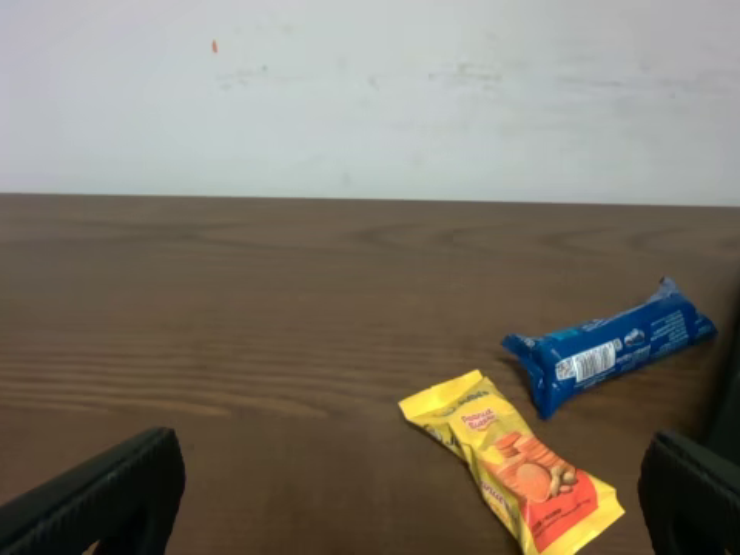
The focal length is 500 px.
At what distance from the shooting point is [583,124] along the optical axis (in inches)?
21.91

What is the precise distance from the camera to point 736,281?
17.64 inches

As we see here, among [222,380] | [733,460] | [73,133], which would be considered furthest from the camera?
[73,133]

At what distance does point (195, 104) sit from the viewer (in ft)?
1.908

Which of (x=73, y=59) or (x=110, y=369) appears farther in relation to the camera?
(x=73, y=59)

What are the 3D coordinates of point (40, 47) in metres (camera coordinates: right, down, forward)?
(-0.353, -0.249, 0.563)

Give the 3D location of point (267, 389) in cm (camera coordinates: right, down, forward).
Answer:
(-6.8, 7.6, 34.4)

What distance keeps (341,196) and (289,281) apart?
0.201 meters

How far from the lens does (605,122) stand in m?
0.554

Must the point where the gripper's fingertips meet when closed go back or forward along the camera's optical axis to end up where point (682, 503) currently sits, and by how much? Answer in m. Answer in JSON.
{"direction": "back", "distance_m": 0.017}

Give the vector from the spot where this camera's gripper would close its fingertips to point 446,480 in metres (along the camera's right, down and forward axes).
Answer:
(0.037, 0.081, 0.185)

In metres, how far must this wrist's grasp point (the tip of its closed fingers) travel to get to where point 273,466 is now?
0.218

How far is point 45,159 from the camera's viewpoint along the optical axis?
0.630 metres

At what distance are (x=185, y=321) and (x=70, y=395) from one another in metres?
0.095

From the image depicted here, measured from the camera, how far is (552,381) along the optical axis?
0.998 ft

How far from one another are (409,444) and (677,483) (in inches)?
9.21

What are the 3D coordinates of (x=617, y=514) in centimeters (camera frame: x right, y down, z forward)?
(12.4, 11.9, 24.1)

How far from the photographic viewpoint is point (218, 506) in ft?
0.890

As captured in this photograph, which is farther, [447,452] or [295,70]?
[295,70]

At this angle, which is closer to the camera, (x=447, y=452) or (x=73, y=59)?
(x=447, y=452)

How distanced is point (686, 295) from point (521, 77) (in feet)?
0.934

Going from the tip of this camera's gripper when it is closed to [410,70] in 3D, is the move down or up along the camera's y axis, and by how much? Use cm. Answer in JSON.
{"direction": "up", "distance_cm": 26.0}

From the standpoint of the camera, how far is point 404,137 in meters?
0.582

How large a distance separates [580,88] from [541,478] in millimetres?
453

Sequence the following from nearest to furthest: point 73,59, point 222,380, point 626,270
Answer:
1. point 222,380
2. point 626,270
3. point 73,59

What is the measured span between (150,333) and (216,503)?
171mm

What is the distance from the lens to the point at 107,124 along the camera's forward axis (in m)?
0.602
